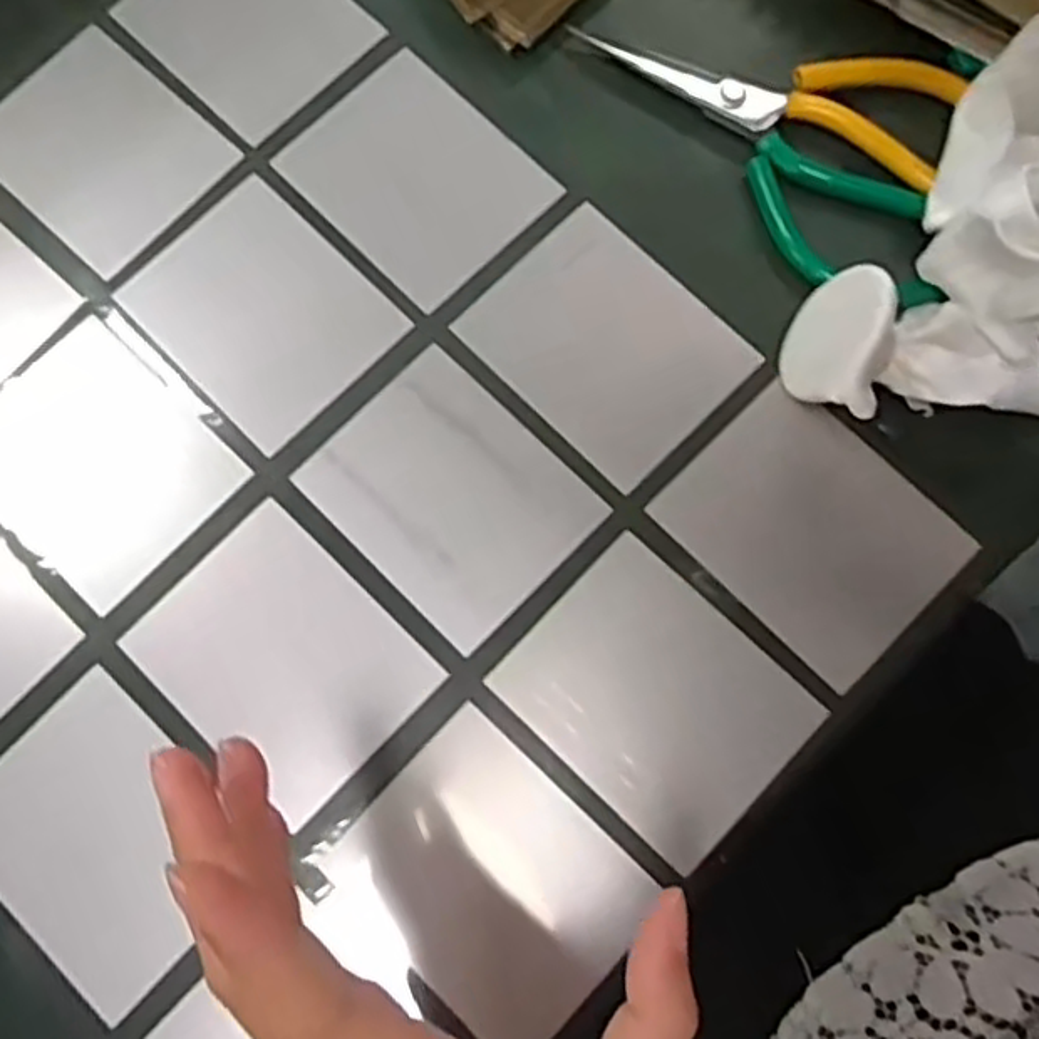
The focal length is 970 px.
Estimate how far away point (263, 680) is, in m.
0.360
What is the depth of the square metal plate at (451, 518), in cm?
37.7
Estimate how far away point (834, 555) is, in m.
0.368
